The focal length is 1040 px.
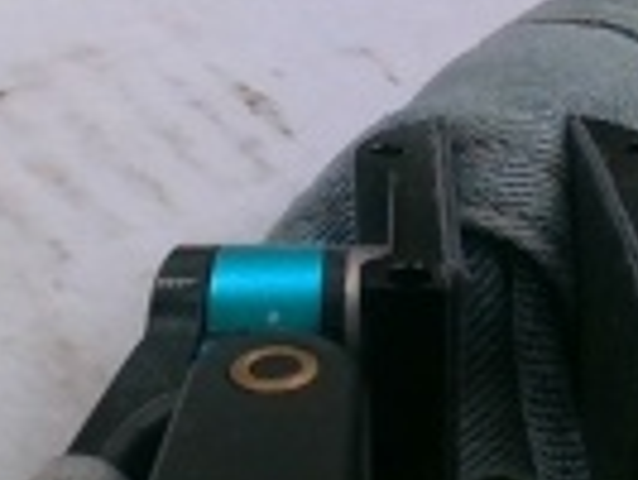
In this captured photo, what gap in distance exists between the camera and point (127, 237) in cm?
17.7

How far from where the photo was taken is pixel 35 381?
0.156 metres

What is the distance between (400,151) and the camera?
10.1 cm

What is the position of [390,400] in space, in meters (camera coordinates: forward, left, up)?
(0.082, -0.006, -0.013)

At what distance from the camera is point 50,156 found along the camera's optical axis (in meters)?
0.185

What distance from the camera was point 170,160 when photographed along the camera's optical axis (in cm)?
19.2

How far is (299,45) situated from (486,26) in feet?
0.174

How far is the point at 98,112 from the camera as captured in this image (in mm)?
195

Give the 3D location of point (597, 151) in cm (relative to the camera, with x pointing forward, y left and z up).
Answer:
(10.1, -2.8, 0.9)

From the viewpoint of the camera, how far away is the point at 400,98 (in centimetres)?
22.2

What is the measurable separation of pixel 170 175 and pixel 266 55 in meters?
0.043

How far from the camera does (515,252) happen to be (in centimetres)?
10.8

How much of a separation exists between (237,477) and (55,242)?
11.7 cm

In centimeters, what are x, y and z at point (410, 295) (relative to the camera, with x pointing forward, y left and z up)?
(7.9, -0.7, -0.4)

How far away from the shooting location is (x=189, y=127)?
0.199 metres
